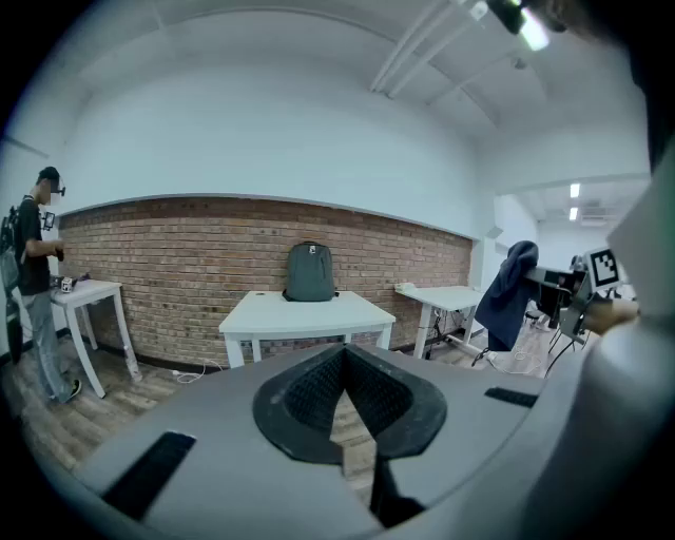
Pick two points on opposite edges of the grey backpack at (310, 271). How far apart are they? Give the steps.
True size ≈ 27.3 cm
Edges: (288, 271), (331, 271)
Apparent size = 331 - 288 = 43 px
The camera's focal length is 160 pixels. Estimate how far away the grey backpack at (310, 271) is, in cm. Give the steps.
Depth = focal length × true size / apparent size = 160 × 27.3 / 43 = 101.6 cm
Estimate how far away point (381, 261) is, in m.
1.42
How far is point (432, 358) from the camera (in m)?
1.51
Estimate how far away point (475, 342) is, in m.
1.76
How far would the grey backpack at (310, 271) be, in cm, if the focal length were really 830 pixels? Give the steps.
Depth = focal length × true size / apparent size = 830 × 27.3 / 43 = 527.0 cm
